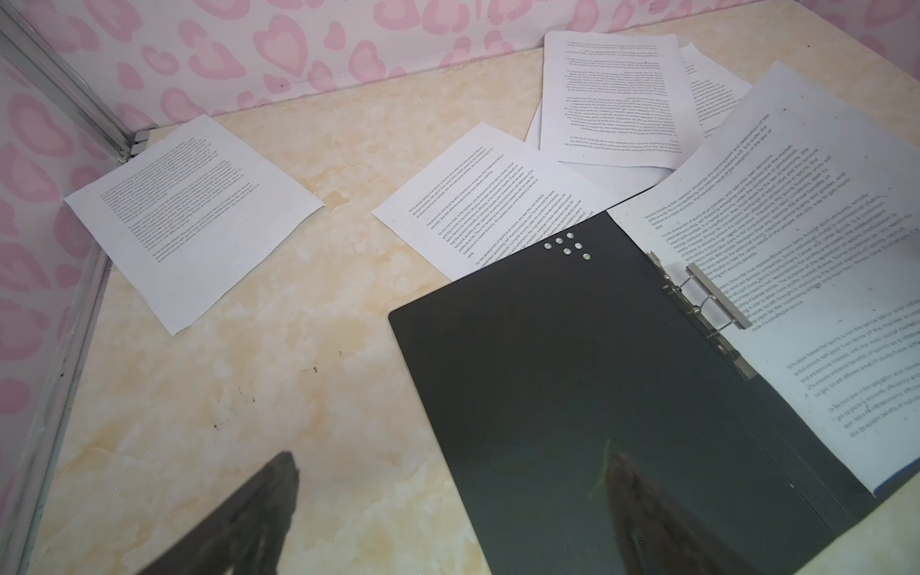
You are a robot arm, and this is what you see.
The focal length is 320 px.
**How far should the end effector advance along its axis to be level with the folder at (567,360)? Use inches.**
6.9in ahead.

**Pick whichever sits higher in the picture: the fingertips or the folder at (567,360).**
The folder at (567,360) is higher in the picture.

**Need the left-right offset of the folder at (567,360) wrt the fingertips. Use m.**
From here, 0.112m right.

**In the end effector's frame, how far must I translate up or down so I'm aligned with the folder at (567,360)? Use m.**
Move the gripper 0.103m down.

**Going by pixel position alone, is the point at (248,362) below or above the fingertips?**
The point at (248,362) appears above the fingertips in the photo.

